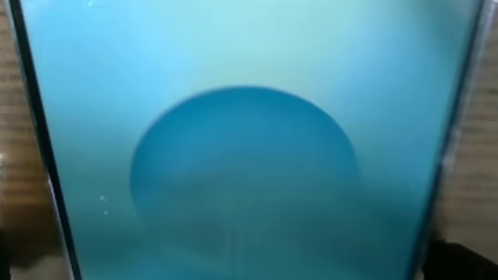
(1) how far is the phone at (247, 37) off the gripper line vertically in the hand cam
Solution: 52mm up
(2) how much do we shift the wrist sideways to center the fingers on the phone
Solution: 4mm to the right
